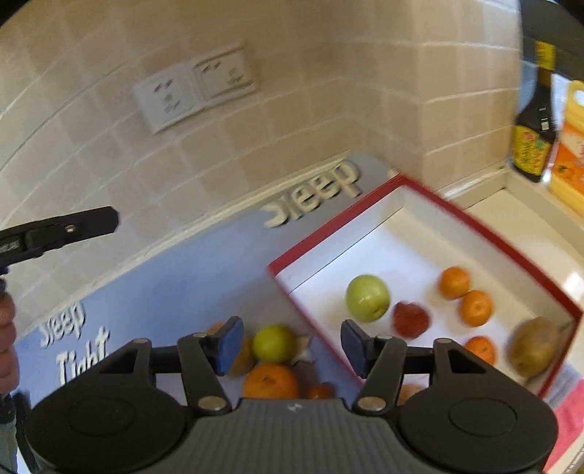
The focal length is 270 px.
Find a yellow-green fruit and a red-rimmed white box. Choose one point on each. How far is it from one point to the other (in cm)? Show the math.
Yellow-green fruit: pixel (274, 344), depth ≈ 28.5 cm
Red-rimmed white box: pixel (485, 233), depth ≈ 26.0 cm
Offset across the image ≈ 27.4 cm
Depth offset = 28.5 − 26.0 = 2.5 cm
Distance = √(offset across the image² + depth offset²) = √(27.4² + 2.5²) = 27.5 cm
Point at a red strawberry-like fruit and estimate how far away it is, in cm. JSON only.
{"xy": [410, 320], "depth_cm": 25.8}
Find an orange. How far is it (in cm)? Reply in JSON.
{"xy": [271, 381], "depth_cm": 24.7}
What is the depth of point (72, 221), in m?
0.133
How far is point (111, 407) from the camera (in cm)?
4.7
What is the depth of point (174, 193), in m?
0.420
